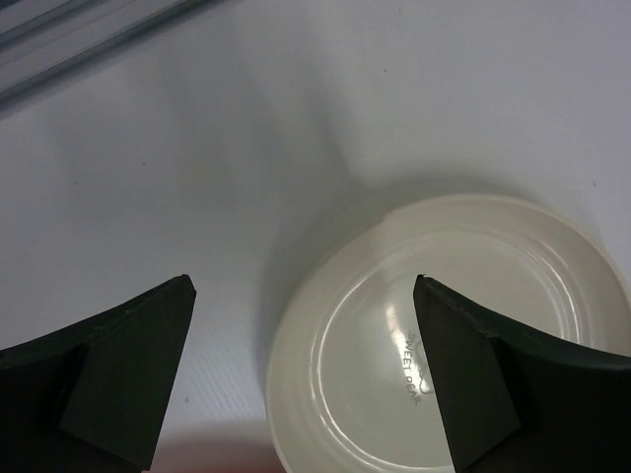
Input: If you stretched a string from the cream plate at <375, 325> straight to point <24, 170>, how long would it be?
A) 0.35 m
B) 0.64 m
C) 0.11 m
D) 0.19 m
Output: D) 0.19 m
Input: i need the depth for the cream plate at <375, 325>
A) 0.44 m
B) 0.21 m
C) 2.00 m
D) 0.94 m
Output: B) 0.21 m
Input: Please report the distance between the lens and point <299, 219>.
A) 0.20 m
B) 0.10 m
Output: A) 0.20 m
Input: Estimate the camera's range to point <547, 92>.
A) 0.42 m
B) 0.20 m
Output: B) 0.20 m
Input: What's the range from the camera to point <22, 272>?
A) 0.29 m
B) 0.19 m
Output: B) 0.19 m
